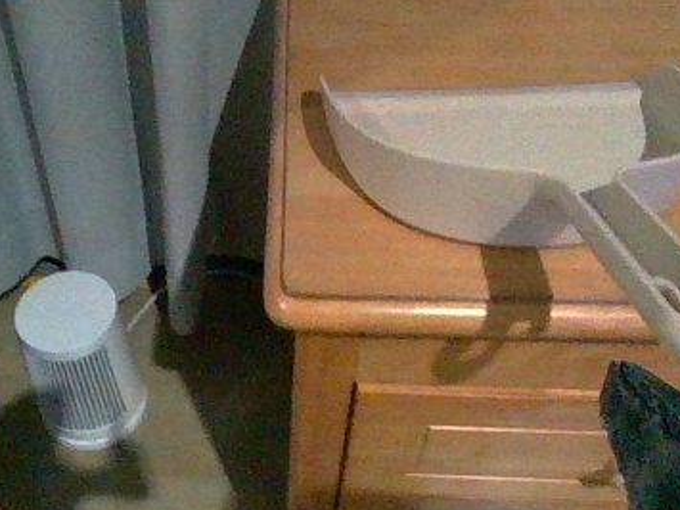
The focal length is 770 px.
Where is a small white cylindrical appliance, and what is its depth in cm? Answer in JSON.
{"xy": [77, 357], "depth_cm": 78.0}
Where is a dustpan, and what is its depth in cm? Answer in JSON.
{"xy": [498, 146], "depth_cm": 48.2}
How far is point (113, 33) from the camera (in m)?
0.758
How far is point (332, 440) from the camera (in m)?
0.515
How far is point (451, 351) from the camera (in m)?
0.442
